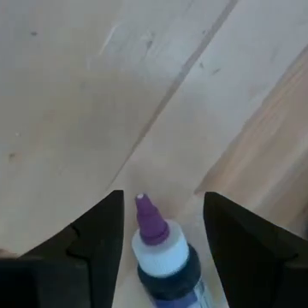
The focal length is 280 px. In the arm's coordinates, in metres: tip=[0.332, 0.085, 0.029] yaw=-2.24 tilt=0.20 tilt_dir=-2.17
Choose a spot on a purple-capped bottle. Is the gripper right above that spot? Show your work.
Purple-capped bottle: at (160, 257)
Going straight down, the gripper lands at: (143, 164)
Gap right in the image ≈ 0.003 m
Gap up in the image ≈ -0.037 m
Image right, in the arm's axes = (cos(yaw), sin(yaw)) = (cos(-2.24), sin(-2.24)) = (-0.620, -0.784)
Image up, in the arm's axes = (-sin(yaw), cos(yaw)) = (0.784, -0.620)
Move = gap right × image right + gap up × image up = 0.003 × (-0.620, -0.784) + (-0.037) × (0.784, -0.620) = (-0.031, 0.021) m
New position = tip + move = (0.332, 0.085) + (-0.031, 0.021) = (0.301, 0.106) m
Distance to move = √((-0.031)² + 0.021²) = 0.037 m
Lined up (within 0.02 m)? 0.037 ≥ 0.02, so no
